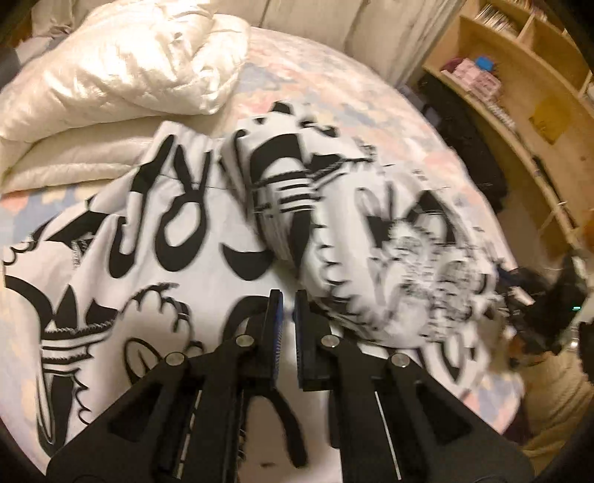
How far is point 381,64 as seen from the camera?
108.9 centimetres

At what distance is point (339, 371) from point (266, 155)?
12.7 centimetres

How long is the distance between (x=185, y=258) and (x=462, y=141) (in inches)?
53.54

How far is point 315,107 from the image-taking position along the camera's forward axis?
399 mm

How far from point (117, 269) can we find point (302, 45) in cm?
107.9

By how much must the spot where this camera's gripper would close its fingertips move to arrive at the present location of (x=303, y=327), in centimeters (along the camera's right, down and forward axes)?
(0.4, 0.2, -4.4)

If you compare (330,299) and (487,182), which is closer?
(330,299)

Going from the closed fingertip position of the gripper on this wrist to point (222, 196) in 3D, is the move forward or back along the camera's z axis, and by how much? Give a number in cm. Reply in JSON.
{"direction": "forward", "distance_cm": 4.2}

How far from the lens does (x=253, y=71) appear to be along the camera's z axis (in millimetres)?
393

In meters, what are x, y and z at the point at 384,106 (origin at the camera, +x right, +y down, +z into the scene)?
(0.298, -0.425, 0.629)

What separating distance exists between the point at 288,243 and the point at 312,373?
82 mm

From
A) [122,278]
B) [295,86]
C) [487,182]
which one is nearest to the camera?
[122,278]

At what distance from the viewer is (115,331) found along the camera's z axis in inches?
3.90

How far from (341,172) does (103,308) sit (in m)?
0.185

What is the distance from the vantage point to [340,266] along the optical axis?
0.131m

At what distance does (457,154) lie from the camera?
963 mm

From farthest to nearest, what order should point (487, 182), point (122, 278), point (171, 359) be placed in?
point (487, 182) → point (122, 278) → point (171, 359)

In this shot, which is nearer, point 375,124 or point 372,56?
point 375,124

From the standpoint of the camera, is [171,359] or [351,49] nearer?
[171,359]

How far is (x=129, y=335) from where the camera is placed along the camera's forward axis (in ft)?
0.334

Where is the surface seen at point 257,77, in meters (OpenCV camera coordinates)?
(-0.075, -0.322, 0.384)

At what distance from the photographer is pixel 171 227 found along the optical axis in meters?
0.145

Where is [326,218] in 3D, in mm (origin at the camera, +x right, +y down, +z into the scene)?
(20, -11, 139)

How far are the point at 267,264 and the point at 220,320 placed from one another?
0.048 metres

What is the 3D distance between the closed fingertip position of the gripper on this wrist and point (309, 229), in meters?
0.040

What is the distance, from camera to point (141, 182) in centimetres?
14.0

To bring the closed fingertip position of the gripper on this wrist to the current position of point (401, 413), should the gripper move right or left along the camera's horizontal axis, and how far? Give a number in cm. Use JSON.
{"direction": "right", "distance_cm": 3.0}
